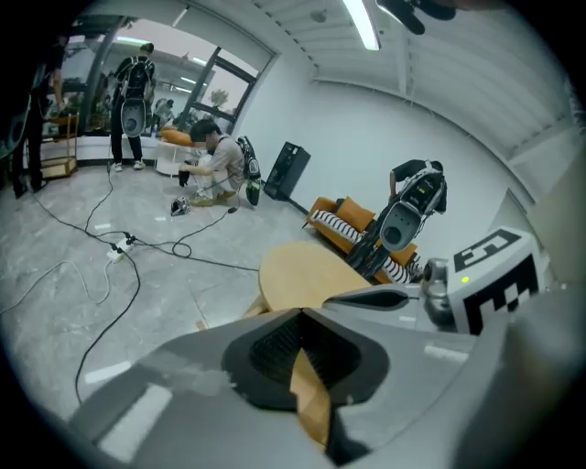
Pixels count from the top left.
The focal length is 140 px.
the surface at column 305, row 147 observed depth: 2.423 m
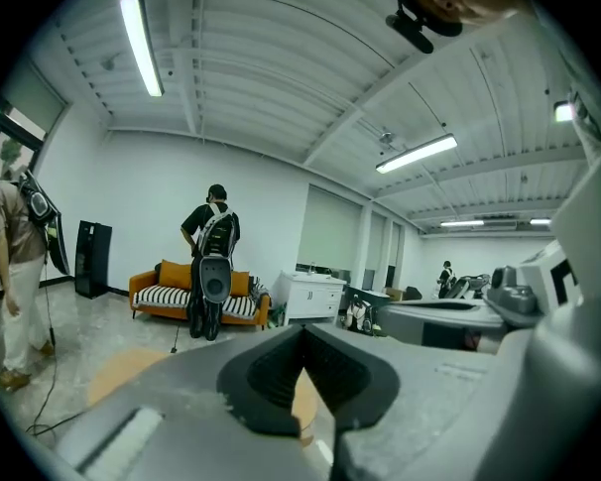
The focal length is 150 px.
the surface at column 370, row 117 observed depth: 1.447 m
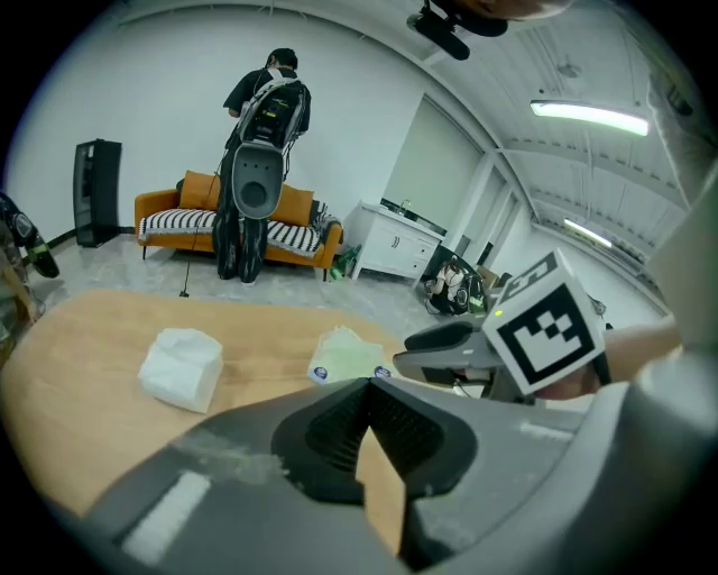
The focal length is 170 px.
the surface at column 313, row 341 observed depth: 0.342 m
